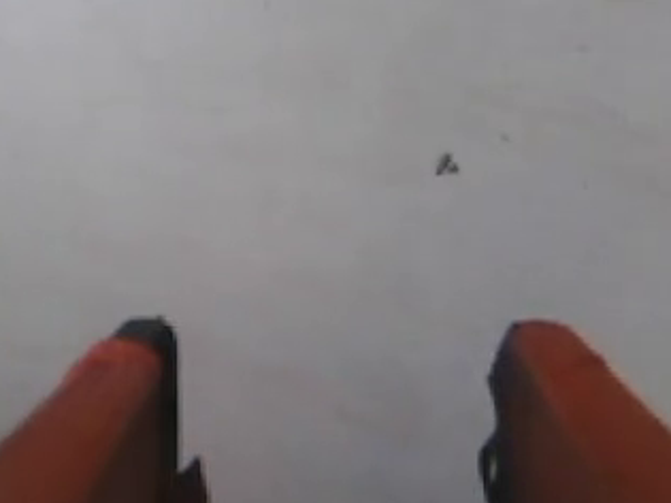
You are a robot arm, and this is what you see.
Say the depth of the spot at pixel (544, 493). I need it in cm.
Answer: Along the camera's viewing axis, the spot at pixel (544, 493) is 10.3 cm out.
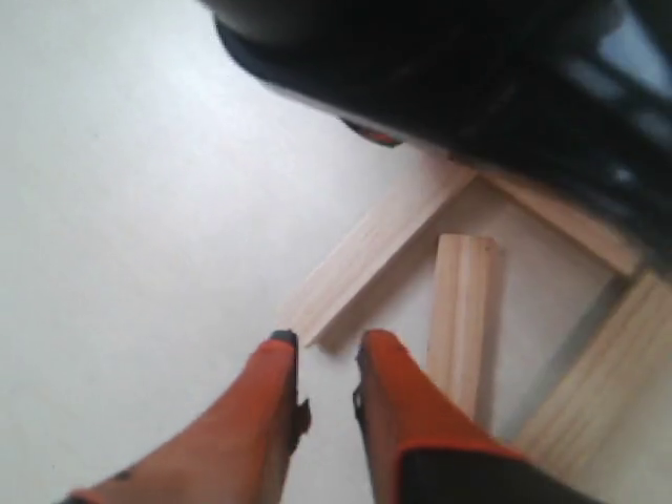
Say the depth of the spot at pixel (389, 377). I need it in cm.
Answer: Along the camera's viewing axis, the spot at pixel (389, 377) is 9.7 cm out.
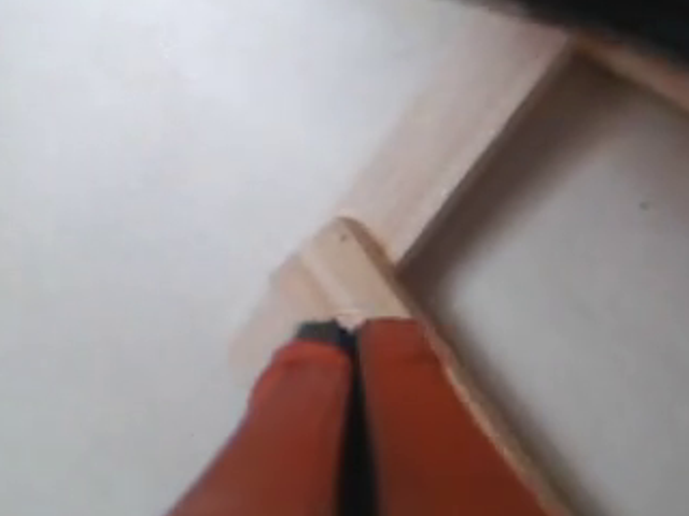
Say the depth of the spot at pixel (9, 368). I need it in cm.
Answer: Along the camera's viewing axis, the spot at pixel (9, 368) is 22.0 cm out.
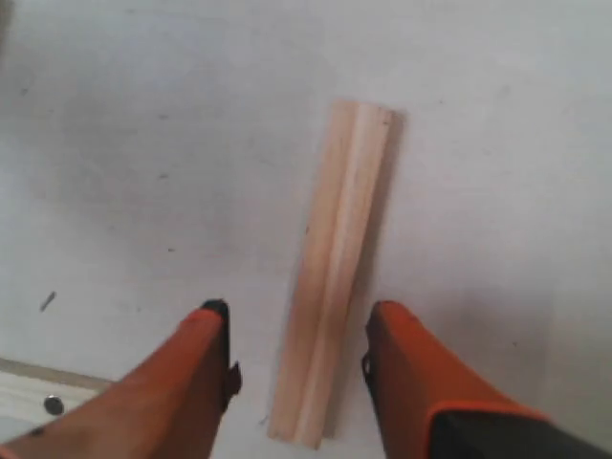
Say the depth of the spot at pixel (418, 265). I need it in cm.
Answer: Along the camera's viewing axis, the spot at pixel (418, 265) is 14.3 cm out.
